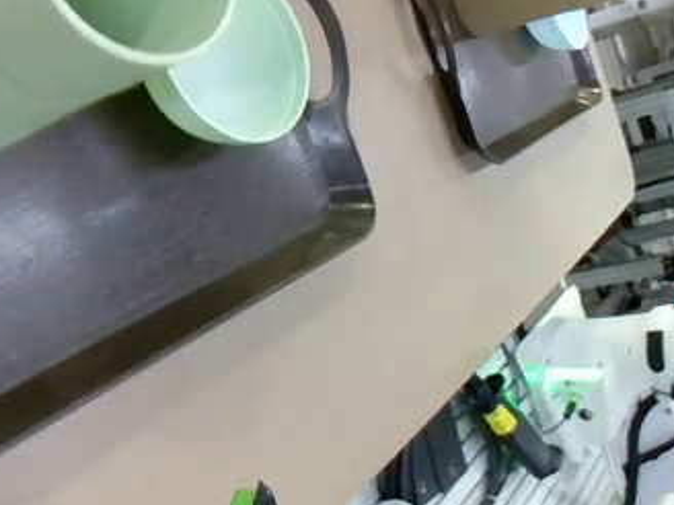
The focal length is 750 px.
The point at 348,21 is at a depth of 59 cm.
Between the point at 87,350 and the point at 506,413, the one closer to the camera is the point at 87,350.
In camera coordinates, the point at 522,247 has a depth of 75 cm.
